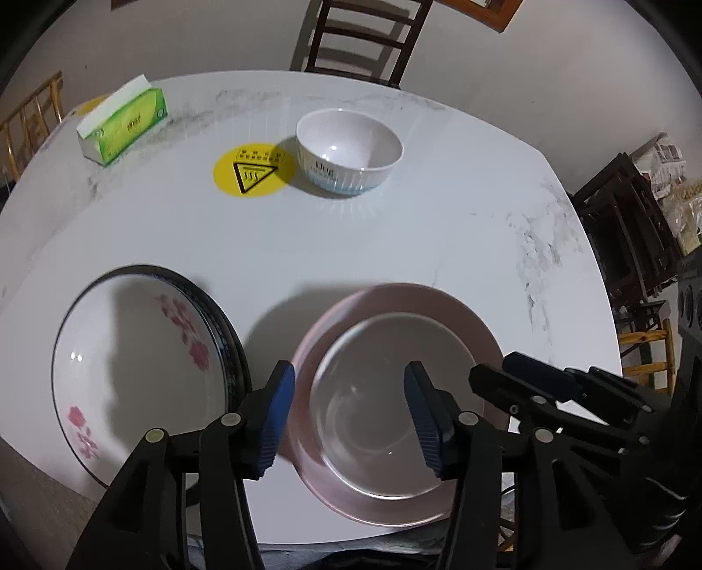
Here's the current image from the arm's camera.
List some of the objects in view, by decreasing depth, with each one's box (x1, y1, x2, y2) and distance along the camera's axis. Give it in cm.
- white bowl: [296, 109, 404, 196], 30.4 cm
- pink bowl: [287, 284, 509, 527], 14.4 cm

